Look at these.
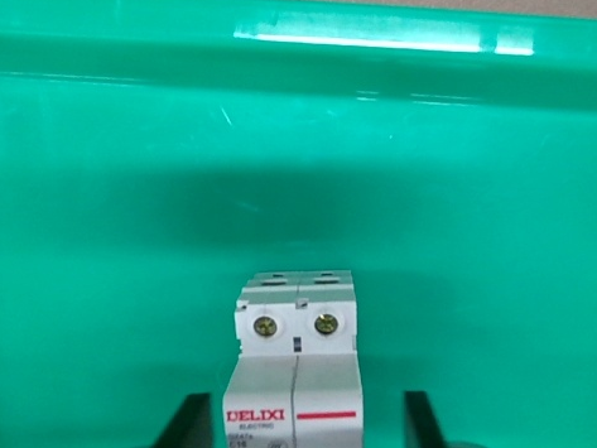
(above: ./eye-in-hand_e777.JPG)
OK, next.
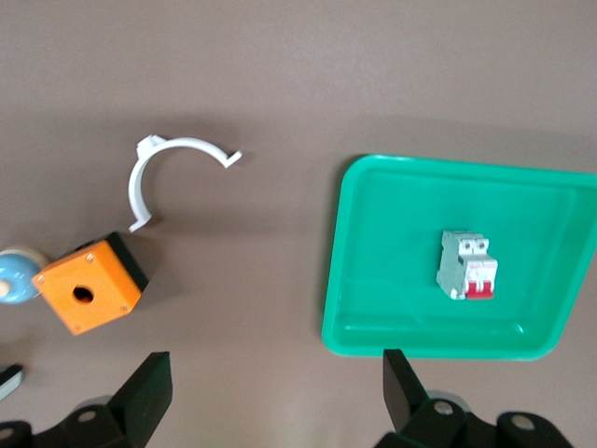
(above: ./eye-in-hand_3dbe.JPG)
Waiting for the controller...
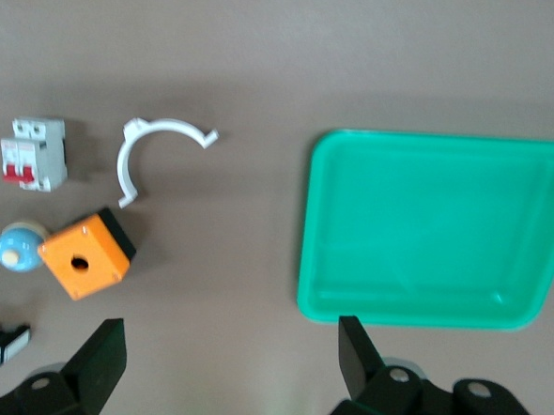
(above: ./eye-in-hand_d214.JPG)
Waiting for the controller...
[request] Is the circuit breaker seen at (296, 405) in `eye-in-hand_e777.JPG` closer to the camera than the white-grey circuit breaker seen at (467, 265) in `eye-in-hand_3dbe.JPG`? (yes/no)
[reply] Yes
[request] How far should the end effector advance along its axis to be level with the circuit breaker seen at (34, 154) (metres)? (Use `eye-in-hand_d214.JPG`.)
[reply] 0.234
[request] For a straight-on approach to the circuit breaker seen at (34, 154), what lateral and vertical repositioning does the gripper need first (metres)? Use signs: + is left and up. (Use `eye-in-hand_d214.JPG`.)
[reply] [0.224, 0.073]
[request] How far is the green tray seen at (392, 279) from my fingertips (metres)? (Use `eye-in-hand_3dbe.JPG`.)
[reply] 0.335
